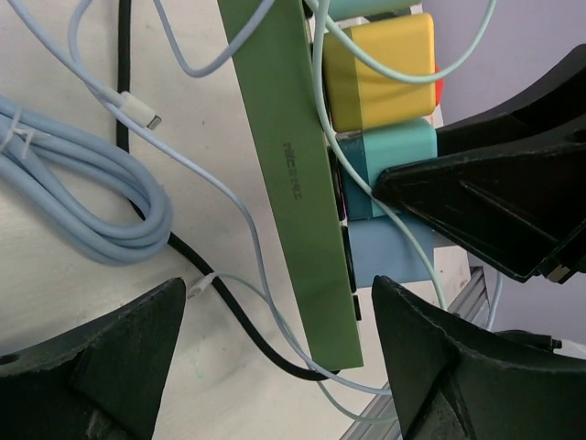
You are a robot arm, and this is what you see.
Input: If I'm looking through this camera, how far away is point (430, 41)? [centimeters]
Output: 13.7 centimeters
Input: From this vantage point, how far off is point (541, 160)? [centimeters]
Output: 14.2 centimeters
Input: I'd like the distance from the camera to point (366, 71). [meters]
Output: 0.141 meters
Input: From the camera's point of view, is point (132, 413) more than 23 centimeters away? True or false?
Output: false
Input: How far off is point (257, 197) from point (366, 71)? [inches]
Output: 6.8 inches
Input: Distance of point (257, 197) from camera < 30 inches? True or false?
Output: true
